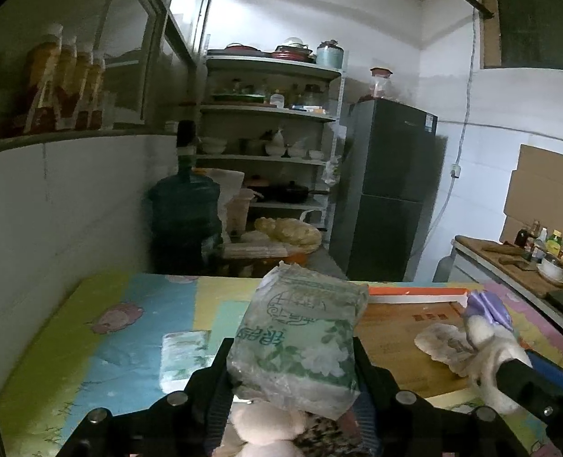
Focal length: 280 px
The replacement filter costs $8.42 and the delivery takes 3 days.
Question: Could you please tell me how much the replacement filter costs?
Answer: The replacement filter costs $8.42.

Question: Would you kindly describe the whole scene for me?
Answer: A colourful table fills the foreground, with a plastic pack held between black gripper fingers and a plush toy below it. Behind it are a shelving unit stacked with pots and bowls, a tall dark refrigerator and a large water bottle. A counter with small bottles stands on the right, against white walls.

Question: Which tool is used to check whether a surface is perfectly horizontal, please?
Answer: A spirit level

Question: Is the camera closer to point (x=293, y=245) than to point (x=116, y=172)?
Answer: No

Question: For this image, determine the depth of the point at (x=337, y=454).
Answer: 16.7 centimeters

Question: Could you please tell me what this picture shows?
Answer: It shows black gripper fingers holding a clear plastic pack with green print above a colourful table in a kitchen-like room.

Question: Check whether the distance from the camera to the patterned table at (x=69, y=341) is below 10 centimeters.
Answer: No

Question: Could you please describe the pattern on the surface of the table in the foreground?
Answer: It has broad patches of colour, including yellow-green and blue, with a pinkish shape on it.

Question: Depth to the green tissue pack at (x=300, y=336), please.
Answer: 9.7 centimeters

